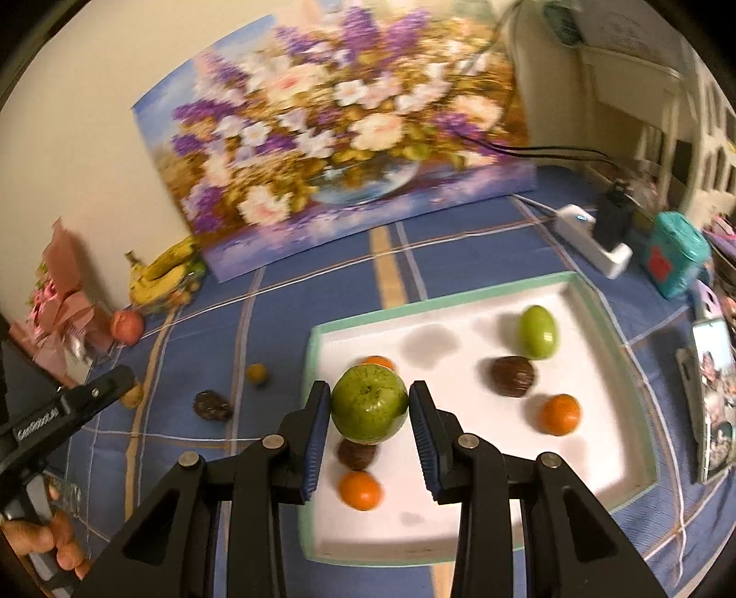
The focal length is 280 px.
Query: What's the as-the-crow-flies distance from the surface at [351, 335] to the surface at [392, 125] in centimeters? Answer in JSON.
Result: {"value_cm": 28.9}
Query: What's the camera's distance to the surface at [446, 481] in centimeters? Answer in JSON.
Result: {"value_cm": 6.4}
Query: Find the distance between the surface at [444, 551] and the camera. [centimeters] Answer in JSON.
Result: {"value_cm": 15.4}
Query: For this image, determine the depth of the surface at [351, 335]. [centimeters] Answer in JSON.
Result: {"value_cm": 29.9}
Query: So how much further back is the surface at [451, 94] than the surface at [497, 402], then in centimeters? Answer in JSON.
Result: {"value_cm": 7.5}
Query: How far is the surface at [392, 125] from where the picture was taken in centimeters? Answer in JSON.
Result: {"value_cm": 32.5}
